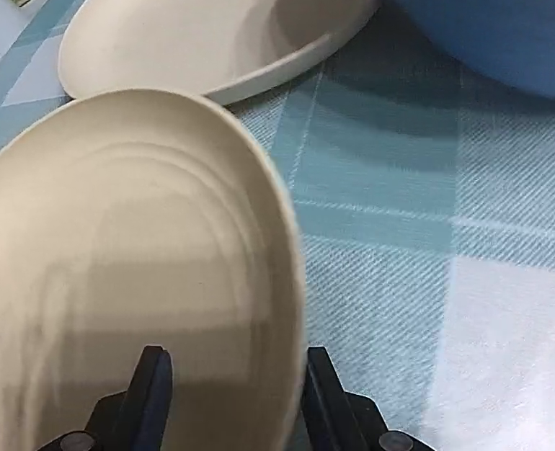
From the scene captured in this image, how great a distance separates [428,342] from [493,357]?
0.021 meters

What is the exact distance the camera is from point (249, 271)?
135mm

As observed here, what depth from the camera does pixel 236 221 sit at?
0.142 meters

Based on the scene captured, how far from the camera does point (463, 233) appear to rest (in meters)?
0.136

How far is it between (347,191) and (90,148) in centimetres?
10.4

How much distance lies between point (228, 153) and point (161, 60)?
0.375 feet

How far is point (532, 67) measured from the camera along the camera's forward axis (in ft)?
0.382

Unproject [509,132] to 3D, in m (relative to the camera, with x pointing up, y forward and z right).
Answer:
(0.036, 0.148, 0.088)

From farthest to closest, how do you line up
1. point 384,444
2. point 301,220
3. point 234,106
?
point 234,106 > point 301,220 > point 384,444

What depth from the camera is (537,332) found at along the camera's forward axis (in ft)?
0.376

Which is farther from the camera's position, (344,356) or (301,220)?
(301,220)

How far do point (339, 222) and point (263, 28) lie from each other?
0.122m

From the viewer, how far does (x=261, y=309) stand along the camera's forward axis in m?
0.128

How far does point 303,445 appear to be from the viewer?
119 millimetres

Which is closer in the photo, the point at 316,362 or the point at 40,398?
the point at 316,362

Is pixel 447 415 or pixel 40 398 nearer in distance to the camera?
pixel 447 415

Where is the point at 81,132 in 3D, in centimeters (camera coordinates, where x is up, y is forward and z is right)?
(4.0, 16.8, -8.0)

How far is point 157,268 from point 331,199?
0.065 metres

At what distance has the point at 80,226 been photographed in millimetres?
164

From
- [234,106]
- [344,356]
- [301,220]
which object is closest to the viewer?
[344,356]

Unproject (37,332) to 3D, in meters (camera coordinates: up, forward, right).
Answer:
(-0.042, 0.153, -0.094)

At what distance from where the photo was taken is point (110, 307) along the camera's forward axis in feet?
0.489

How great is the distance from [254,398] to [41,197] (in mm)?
124
